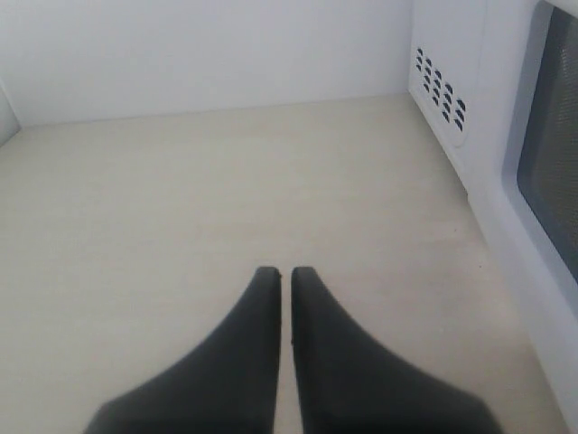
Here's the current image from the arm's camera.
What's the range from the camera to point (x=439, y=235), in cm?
About 39.1cm.
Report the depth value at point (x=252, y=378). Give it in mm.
I'd say 64mm.
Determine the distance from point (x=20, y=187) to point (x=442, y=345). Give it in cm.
That's roughly 48.5cm.
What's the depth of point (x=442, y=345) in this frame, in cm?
30.1cm, roughly.
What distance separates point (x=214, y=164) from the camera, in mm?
534mm from the camera.
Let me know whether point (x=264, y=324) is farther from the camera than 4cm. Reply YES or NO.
YES.
